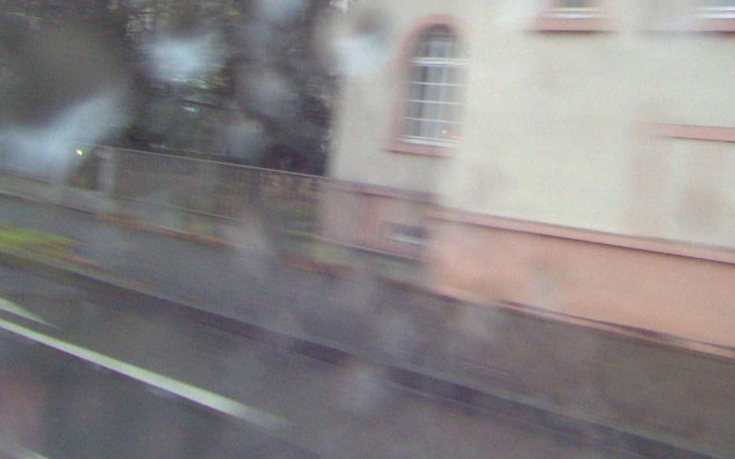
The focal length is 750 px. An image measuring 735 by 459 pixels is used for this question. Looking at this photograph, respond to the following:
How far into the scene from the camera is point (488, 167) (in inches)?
349

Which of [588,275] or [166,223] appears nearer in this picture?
[588,275]

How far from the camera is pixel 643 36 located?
7.91 m

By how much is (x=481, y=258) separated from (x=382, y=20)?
667 cm

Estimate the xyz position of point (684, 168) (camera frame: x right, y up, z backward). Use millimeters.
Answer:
(3269, 607, -7727)

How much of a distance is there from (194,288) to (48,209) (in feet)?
23.3

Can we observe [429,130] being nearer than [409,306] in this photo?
No

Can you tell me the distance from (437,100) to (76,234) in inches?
257

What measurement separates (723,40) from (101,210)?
33.8 ft

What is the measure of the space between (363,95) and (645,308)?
25.2 feet

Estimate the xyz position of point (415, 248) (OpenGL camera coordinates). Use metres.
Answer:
(0.86, -0.31, -13.60)

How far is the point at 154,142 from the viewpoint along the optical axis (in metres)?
31.6

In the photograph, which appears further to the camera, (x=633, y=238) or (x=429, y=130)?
(x=429, y=130)

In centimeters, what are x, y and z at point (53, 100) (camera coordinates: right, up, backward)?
(-1124, 447, -2678)

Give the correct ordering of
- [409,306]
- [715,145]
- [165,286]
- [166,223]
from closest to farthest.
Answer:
[715,145] → [165,286] → [409,306] → [166,223]

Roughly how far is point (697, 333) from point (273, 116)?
1342 cm

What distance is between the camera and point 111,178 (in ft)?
43.1

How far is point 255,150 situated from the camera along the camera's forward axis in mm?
19721

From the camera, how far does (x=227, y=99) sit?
1821cm

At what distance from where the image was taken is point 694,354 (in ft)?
24.8

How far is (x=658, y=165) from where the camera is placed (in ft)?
25.8

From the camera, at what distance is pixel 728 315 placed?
7.52 meters

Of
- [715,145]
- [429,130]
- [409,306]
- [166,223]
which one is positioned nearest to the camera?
[715,145]
